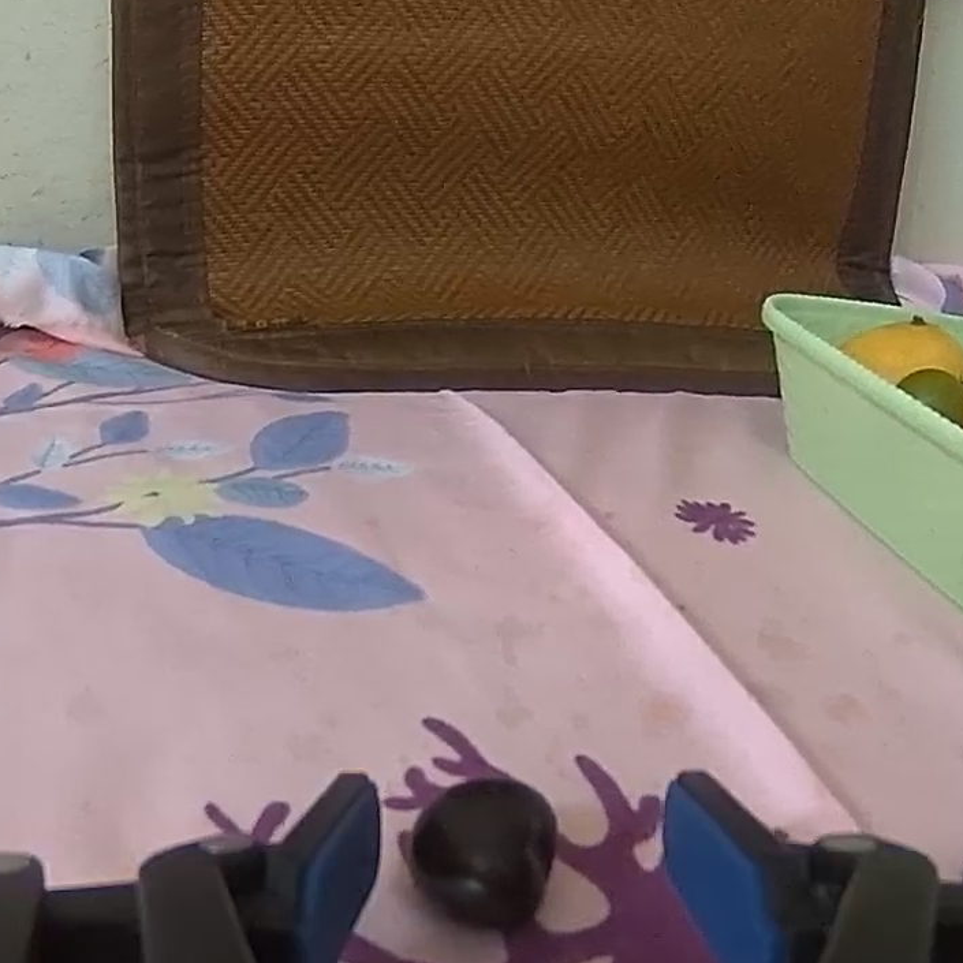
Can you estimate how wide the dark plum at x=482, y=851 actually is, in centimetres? approximately 2.4 cm
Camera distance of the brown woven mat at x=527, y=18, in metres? approximately 0.385 m
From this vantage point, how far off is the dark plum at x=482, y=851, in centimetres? approximately 15.5 cm
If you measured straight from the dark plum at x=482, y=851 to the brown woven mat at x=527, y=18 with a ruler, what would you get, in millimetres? approximately 356 mm
